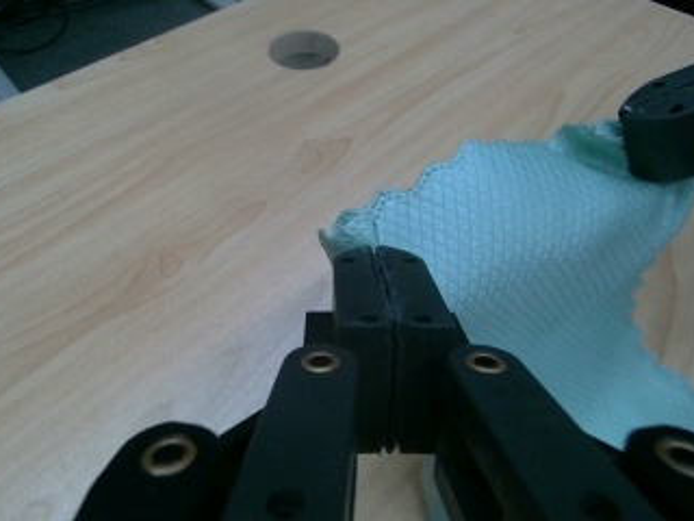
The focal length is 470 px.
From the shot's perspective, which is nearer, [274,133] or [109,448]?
[109,448]

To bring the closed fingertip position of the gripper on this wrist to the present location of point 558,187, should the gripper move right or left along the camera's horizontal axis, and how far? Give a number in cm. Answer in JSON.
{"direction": "right", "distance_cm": 5.0}

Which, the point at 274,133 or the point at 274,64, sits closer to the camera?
the point at 274,133

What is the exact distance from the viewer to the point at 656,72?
0.328 m

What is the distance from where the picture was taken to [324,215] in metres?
0.243

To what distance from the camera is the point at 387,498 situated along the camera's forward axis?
168mm

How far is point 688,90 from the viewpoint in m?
0.126

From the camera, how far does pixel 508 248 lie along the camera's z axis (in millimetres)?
114

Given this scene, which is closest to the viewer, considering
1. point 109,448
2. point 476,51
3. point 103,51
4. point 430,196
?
point 430,196

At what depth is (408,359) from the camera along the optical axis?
76mm

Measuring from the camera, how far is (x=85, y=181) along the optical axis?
250 millimetres

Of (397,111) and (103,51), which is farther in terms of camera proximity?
(103,51)

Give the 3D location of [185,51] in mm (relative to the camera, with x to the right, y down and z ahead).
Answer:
(-114, -147, 325)

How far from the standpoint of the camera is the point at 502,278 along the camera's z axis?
11.3 centimetres

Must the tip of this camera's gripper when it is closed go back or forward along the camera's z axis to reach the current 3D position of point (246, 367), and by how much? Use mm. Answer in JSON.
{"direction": "forward", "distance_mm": 80}

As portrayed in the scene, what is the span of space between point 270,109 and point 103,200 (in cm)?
11.3

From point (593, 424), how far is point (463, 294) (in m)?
0.109

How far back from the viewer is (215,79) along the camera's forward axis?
307mm

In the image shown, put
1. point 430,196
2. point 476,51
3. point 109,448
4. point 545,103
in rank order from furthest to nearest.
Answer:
point 476,51, point 545,103, point 109,448, point 430,196

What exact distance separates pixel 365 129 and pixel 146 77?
15.3 centimetres

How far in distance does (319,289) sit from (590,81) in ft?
0.795

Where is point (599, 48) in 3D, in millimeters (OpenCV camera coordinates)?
(181, -152, 343)

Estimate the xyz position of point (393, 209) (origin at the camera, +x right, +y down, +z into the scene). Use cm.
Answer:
(1.1, -1.2, 11.0)

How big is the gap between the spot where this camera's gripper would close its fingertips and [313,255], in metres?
0.117

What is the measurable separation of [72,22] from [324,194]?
170.2cm

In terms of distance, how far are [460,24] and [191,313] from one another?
294 millimetres

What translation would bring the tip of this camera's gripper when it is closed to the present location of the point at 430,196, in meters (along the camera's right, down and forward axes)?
(0.015, -0.023, 0.001)
